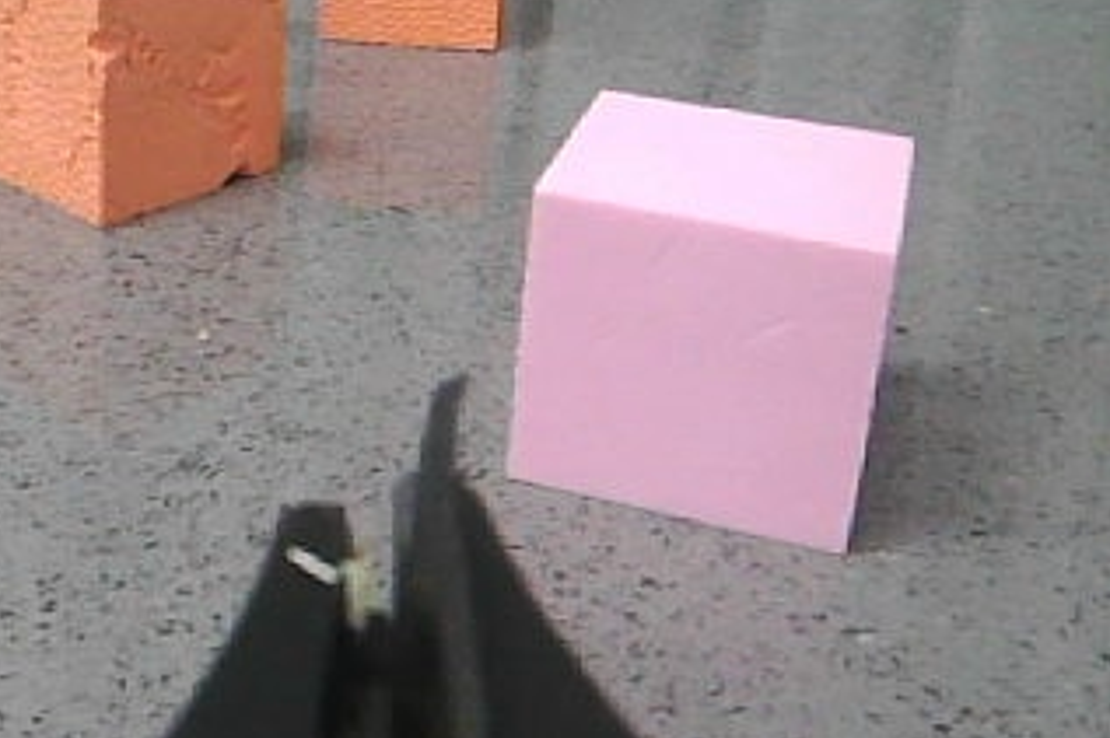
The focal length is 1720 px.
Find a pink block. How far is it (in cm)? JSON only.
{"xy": [709, 313], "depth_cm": 29.9}
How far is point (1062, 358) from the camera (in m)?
0.38
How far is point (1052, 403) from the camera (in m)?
0.36
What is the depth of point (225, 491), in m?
0.32
